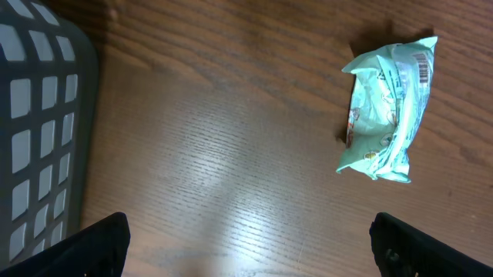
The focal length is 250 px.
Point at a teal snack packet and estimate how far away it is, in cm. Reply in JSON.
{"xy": [393, 69], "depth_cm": 18.2}
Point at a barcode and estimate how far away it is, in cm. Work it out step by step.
Pixel: (420, 57)
Endpoints: (419, 53), (426, 83)
Size in pixels = sqrt((426 - 419)^2 + (83 - 53)^2) = 31 px
True size: about 2.4 cm
Depth = focal length * true size / size in pixels = 250 * 2.4 / 31 = 19.4 cm
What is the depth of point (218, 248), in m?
0.288
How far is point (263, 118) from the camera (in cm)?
24.0
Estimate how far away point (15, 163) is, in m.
0.151
